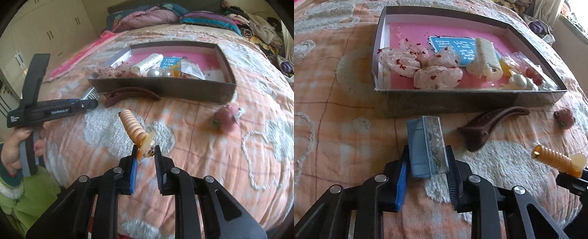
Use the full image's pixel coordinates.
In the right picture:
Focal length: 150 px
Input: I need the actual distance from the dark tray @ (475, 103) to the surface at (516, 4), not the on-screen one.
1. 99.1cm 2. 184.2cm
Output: 2.
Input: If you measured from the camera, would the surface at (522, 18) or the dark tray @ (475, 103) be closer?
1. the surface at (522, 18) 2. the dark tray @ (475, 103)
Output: 2.
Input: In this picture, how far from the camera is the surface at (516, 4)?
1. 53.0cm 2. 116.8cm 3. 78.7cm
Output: 2.
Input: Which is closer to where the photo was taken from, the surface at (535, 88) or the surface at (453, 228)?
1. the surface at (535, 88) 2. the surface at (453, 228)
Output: 2.
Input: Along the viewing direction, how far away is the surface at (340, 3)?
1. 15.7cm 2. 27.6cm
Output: 2.
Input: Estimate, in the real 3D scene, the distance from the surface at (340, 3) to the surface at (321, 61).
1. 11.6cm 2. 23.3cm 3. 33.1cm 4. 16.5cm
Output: 3.
